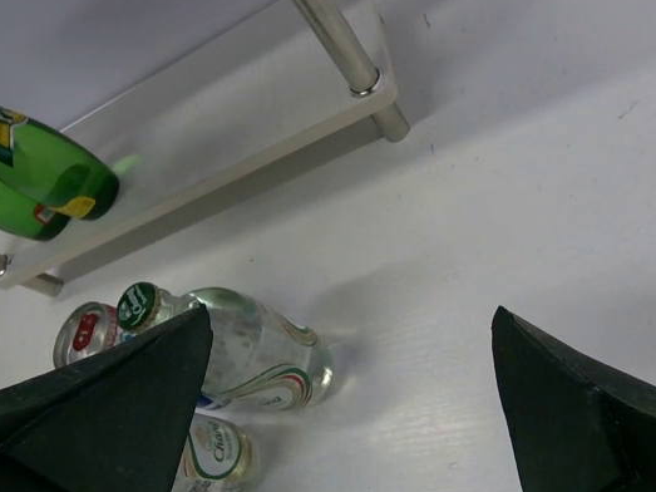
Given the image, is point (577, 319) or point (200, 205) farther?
point (200, 205)

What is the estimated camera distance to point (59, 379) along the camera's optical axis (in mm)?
95

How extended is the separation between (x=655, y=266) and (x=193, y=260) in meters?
0.409

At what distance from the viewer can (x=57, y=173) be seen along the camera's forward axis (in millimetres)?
466

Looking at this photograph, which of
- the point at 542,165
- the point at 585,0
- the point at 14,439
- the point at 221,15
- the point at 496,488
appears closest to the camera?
the point at 14,439

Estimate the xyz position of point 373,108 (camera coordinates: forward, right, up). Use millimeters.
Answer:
(399, 37, 110)

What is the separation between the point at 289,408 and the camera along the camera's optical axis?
0.352 metres

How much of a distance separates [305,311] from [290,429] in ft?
0.311

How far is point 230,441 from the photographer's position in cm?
35.2

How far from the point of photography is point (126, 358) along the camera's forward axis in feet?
0.349

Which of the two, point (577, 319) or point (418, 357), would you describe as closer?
point (577, 319)

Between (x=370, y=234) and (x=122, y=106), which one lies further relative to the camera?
(x=122, y=106)

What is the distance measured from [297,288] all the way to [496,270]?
171 millimetres

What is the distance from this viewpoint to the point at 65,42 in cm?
69.0

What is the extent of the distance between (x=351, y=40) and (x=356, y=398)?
26.0 centimetres

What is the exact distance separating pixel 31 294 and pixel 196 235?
272 millimetres

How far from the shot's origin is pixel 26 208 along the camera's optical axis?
512 mm

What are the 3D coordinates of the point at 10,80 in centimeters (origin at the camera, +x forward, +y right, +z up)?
(73.7, -44.8, 23.3)

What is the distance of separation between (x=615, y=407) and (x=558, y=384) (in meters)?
0.020

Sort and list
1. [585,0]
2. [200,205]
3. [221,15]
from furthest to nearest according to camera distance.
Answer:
[221,15] > [200,205] > [585,0]

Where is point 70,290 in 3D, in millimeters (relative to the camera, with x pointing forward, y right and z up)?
(605, -304, -53)

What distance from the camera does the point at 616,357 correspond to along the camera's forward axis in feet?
0.923

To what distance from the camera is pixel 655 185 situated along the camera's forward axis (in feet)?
1.024
